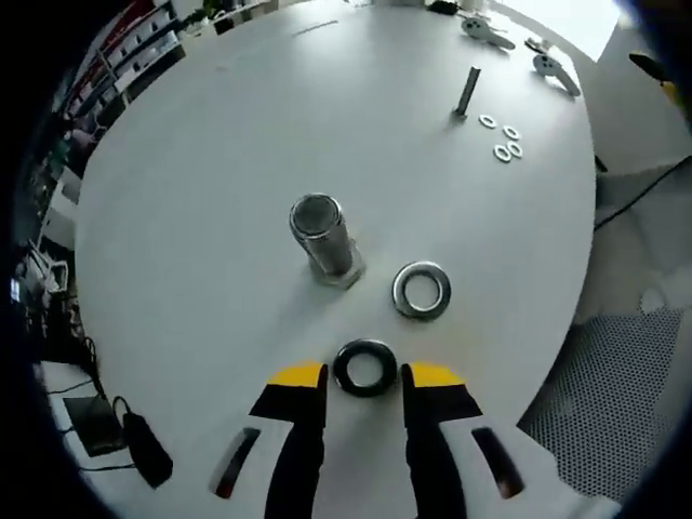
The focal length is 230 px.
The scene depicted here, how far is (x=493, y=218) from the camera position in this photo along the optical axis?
0.145 metres

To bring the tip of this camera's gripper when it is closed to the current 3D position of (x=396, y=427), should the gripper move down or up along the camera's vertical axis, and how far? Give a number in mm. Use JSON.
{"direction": "down", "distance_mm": 49}

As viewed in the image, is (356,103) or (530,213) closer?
(530,213)

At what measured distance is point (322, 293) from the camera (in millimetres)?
134

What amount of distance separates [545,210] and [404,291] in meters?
0.148

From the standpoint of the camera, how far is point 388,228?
0.472 ft

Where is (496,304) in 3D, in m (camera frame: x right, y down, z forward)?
(0.088, 0.026, 0.130)

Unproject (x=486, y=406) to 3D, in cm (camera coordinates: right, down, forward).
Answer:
(8.1, 9.3, 11.3)

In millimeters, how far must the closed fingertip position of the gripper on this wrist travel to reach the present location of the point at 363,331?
13

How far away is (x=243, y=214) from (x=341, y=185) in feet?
0.244

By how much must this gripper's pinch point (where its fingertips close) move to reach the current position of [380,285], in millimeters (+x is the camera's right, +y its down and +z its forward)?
(13, -38, 10)

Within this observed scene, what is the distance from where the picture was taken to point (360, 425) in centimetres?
11.3

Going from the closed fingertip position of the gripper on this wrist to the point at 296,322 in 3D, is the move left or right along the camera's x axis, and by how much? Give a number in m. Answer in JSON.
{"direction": "left", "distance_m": 0.036}

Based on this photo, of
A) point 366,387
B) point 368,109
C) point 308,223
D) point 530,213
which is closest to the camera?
point 308,223

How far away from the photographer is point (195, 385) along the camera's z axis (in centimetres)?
11.7

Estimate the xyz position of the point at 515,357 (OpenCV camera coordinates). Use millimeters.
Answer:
(103, 63, 120)

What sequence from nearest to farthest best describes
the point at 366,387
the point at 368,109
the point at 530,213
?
1. the point at 366,387
2. the point at 530,213
3. the point at 368,109

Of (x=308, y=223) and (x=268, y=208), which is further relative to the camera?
(x=268, y=208)

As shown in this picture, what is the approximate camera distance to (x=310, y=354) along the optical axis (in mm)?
125

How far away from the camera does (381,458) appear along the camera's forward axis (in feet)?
0.349

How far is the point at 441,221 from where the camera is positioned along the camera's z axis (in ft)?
0.475

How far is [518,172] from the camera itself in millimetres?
157

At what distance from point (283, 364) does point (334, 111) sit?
0.683ft

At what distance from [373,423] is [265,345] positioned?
0.267 ft

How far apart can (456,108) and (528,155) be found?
0.084 m

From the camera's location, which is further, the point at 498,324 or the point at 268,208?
the point at 268,208
